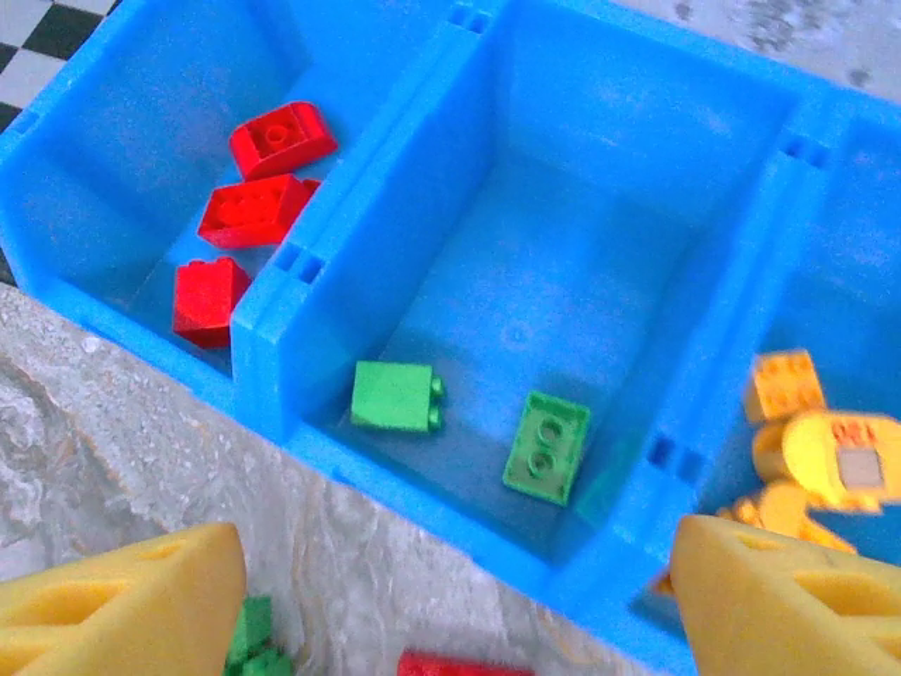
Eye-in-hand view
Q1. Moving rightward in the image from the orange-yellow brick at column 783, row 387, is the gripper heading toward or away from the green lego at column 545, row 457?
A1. away from

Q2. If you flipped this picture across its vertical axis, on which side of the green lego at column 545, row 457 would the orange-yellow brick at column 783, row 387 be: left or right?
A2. left

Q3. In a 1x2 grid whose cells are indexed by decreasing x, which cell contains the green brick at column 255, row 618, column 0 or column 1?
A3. column 1

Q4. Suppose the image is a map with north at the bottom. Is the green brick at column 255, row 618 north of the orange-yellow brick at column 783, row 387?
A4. yes

